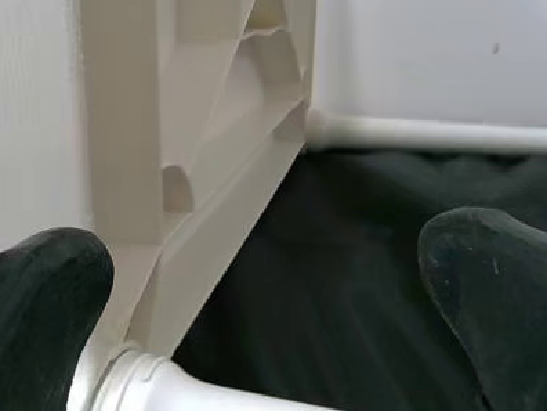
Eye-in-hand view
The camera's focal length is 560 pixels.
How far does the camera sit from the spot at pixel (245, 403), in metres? about 0.151 m
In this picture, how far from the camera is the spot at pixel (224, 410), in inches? about 5.8 in
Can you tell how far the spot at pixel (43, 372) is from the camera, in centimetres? about 7.2 cm
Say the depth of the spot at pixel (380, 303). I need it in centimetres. about 26.5 cm
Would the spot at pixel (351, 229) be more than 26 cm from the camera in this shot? yes
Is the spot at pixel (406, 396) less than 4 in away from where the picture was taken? no
